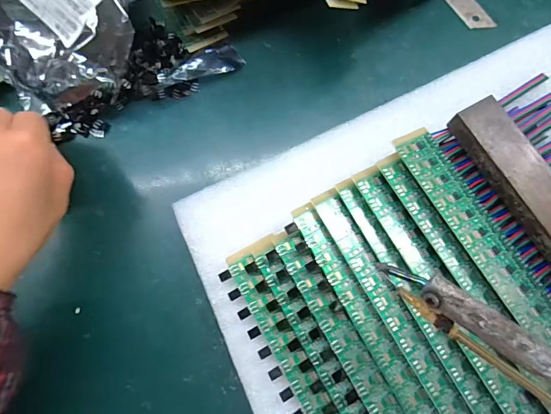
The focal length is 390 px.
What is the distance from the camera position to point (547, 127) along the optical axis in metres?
0.24

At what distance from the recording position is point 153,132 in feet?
0.94

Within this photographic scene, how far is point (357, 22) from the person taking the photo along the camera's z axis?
0.945 feet

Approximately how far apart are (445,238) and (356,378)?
0.295 ft

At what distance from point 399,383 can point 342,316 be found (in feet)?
0.14

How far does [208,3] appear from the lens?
287 millimetres

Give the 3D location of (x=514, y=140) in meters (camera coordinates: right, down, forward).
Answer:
(0.140, -0.039, 0.218)

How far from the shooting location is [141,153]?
0.928 ft

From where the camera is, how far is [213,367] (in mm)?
246

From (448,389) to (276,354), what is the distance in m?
0.09

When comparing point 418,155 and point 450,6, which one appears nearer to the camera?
point 418,155

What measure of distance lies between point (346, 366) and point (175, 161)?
17.1cm

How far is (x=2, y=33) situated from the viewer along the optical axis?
0.28m

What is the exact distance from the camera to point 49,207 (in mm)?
235

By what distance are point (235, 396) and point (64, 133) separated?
21.1cm

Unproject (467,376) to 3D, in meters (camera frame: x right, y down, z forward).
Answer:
(0.099, 0.086, 0.202)

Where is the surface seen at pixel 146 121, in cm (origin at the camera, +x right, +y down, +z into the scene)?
(-9.2, -6.2, 28.8)

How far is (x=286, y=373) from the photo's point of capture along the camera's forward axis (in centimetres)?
22.5

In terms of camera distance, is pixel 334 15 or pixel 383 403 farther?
pixel 334 15

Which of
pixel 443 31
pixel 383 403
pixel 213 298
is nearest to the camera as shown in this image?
pixel 383 403

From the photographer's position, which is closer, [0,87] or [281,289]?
[281,289]

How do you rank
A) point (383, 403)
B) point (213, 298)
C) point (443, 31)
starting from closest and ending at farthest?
point (383, 403) → point (213, 298) → point (443, 31)

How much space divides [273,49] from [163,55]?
0.08 meters
